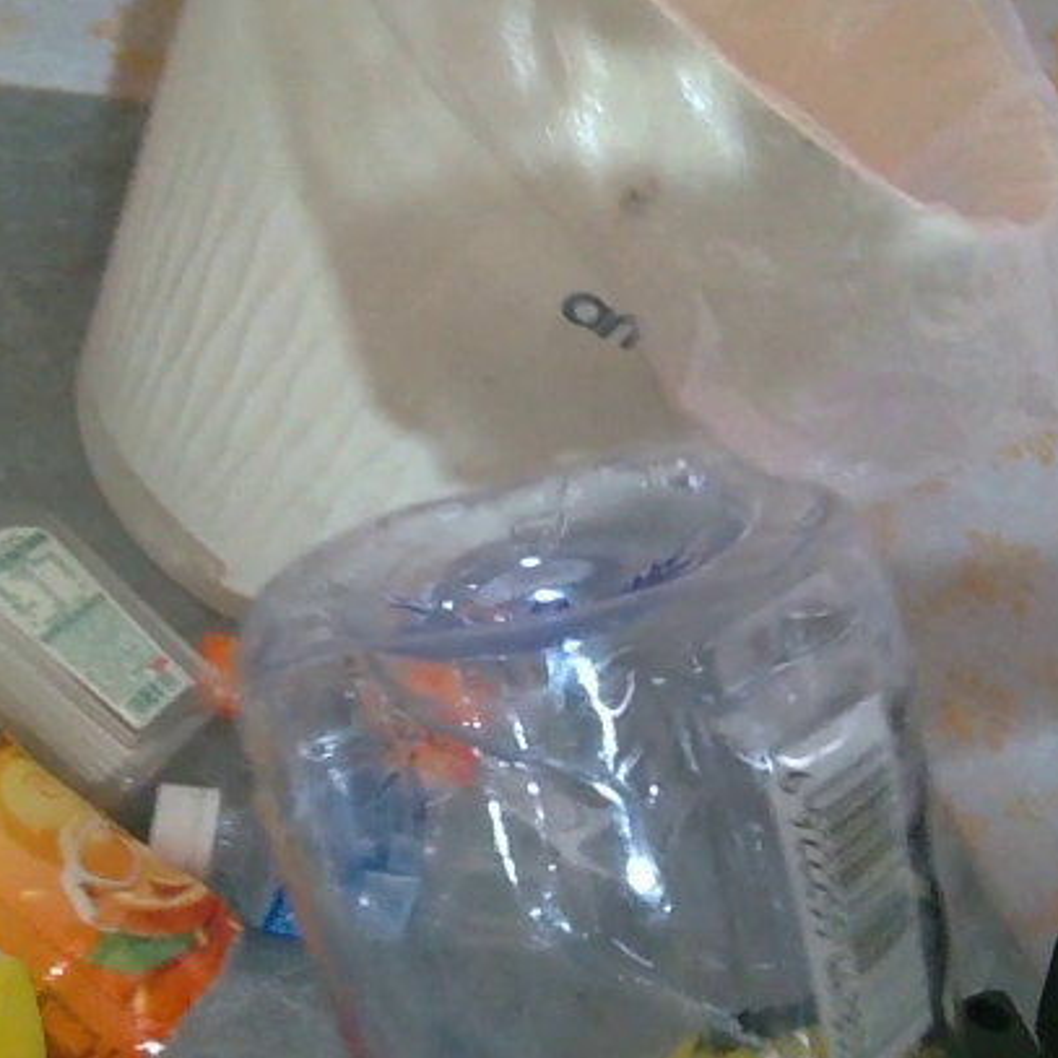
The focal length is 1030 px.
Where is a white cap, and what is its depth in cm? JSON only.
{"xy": [185, 809], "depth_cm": 34.5}
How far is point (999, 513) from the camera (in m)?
0.62
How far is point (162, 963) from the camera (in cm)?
29.3
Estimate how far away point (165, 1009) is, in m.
0.29
